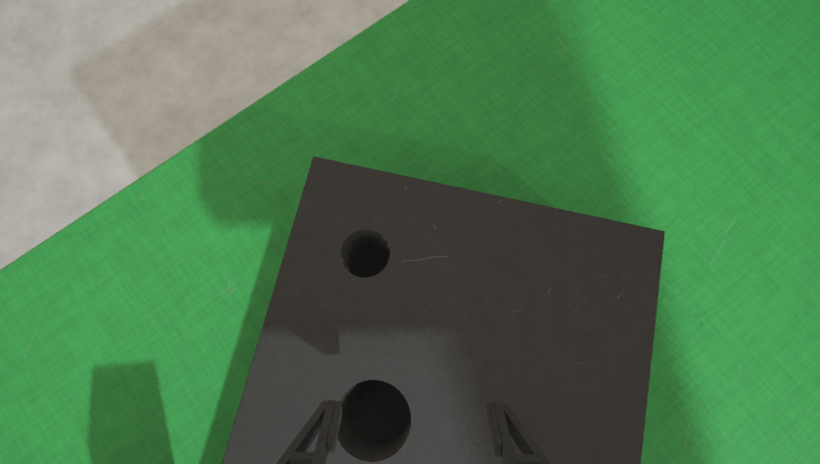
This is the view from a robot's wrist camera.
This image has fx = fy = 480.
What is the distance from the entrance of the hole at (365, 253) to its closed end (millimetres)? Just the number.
33
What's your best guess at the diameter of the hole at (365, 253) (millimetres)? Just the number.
20
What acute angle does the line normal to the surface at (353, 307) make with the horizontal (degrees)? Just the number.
90
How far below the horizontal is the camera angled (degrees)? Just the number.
76
